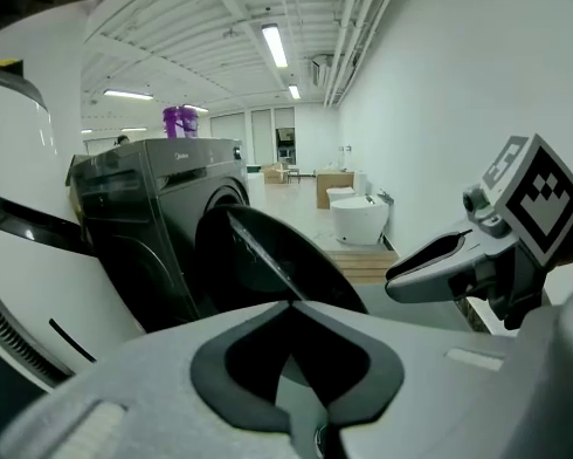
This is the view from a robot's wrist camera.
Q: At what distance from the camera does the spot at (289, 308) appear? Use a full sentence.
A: The range from the camera to the spot at (289, 308) is 0.10 metres.
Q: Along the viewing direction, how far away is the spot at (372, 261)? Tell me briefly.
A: The spot at (372, 261) sits 1.47 metres from the camera.
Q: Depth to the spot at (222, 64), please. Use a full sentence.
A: The estimated depth of the spot at (222, 64) from the camera is 2.46 metres.
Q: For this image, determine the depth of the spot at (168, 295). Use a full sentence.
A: In this image, the depth of the spot at (168, 295) is roughly 0.51 metres.
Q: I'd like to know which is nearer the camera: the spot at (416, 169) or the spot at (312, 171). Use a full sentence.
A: Of the spot at (416, 169) and the spot at (312, 171), nearest the camera position is the spot at (416, 169).
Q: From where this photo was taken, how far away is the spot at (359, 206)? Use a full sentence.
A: The distance between the lens and the spot at (359, 206) is 1.80 metres.
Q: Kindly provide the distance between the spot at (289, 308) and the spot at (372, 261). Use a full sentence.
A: The distance from the spot at (289, 308) to the spot at (372, 261) is 1.59 metres.
